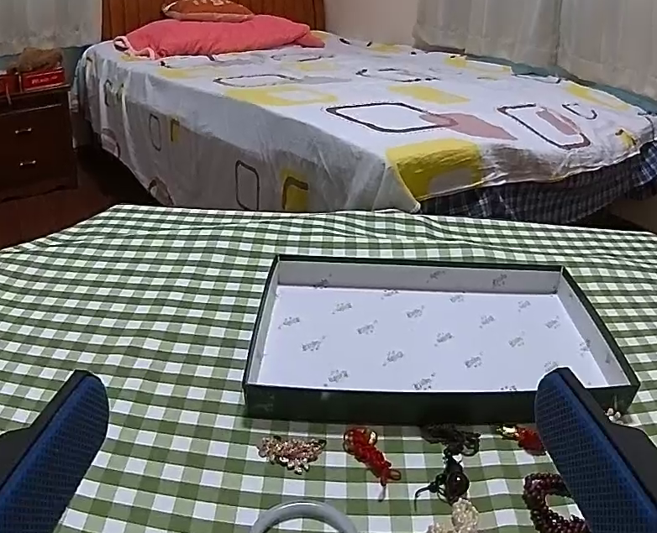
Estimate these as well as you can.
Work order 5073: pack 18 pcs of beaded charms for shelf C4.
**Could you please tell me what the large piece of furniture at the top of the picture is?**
A bed

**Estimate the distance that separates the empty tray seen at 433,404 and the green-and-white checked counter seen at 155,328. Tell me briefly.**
0.274 m

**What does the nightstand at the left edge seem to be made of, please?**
Dark wood, it seems

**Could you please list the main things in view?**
Bed, pillows, nightstand, curtains, checked cloth, shallow box, small trinkets, gripper fingers

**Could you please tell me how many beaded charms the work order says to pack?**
The work order says to pack 18 pcs of beaded charms.

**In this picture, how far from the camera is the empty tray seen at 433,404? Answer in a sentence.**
It's roughly 0.379 m from the lens.

